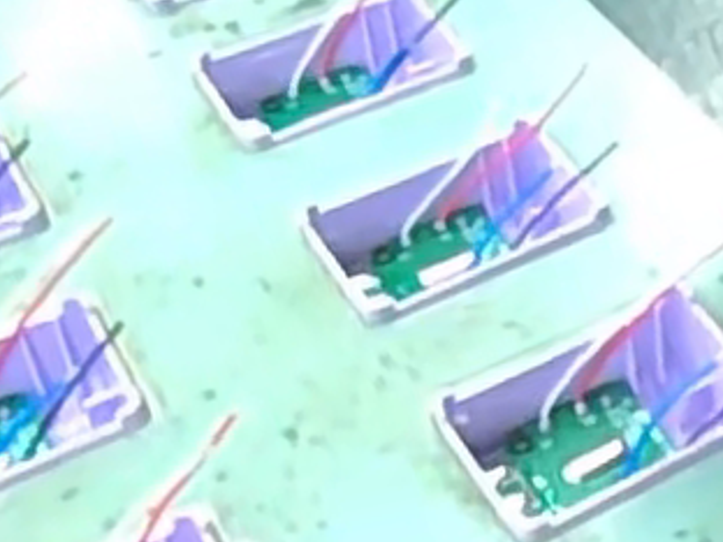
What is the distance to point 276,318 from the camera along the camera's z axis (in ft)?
0.55

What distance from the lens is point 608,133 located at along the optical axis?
185mm

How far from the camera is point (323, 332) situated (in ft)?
0.55

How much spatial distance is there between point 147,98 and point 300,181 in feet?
0.09

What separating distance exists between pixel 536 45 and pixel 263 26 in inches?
1.42

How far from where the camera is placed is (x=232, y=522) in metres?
0.15

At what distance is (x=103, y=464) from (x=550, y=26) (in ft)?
0.27

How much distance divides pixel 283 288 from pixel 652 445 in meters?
0.04

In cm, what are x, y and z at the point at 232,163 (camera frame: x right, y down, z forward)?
(-1.5, -1.3, 18.7)

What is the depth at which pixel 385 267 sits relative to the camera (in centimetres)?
18.4

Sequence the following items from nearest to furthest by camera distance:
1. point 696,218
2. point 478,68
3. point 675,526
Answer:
1. point 675,526
2. point 696,218
3. point 478,68

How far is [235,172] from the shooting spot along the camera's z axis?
0.19 metres

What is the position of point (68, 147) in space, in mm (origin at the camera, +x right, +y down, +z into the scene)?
(-34, -15, 190)

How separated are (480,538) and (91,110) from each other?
7.8cm

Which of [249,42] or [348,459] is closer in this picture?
[348,459]

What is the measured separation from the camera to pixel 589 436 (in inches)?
6.47

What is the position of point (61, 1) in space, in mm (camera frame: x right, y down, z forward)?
(-39, -36, 211)

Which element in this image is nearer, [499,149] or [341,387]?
[341,387]

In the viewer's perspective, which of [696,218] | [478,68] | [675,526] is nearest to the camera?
[675,526]

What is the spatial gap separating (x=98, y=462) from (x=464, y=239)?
0.170 ft

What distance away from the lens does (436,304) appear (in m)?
0.17

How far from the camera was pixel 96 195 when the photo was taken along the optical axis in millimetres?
185

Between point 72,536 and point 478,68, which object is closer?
point 72,536
